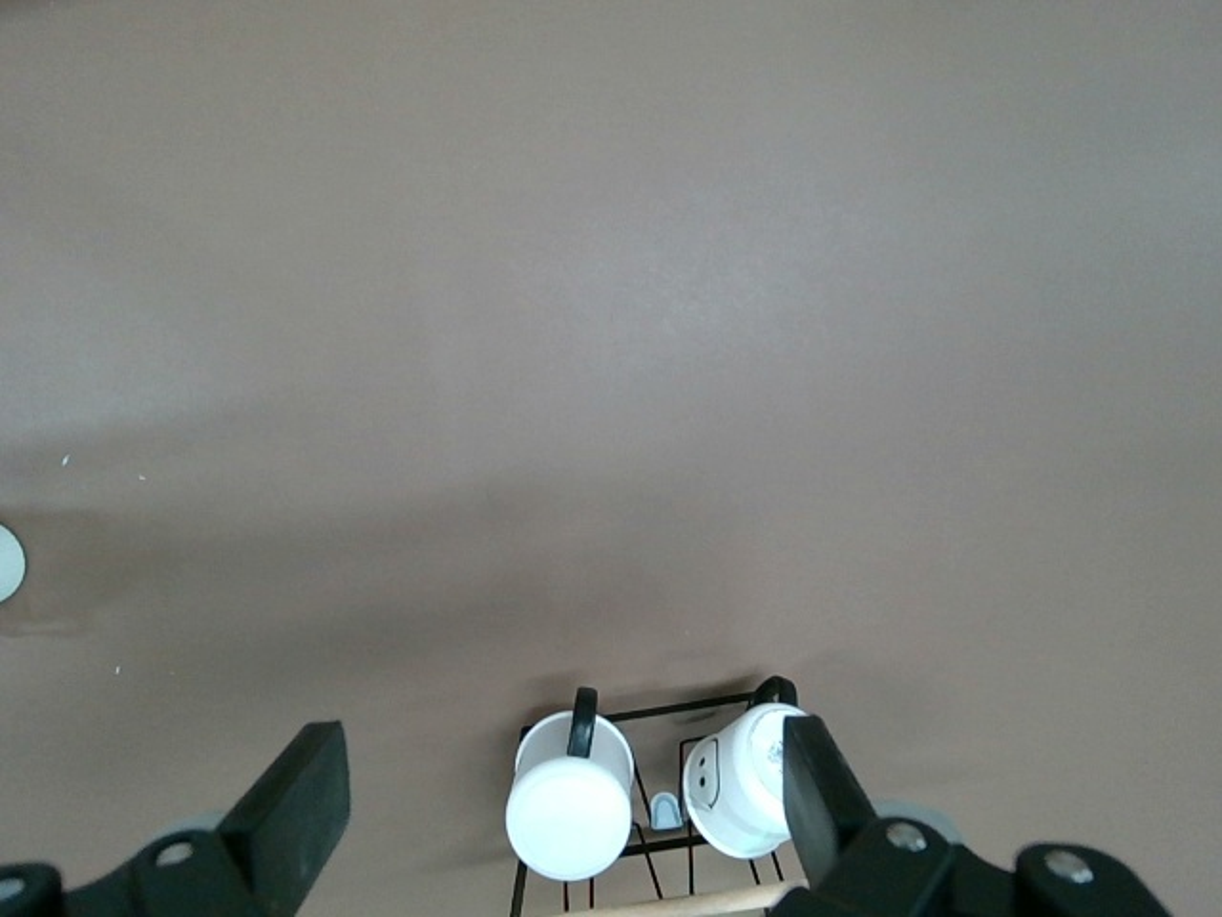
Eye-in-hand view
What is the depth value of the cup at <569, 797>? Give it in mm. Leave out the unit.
529
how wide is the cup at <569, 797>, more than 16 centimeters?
no
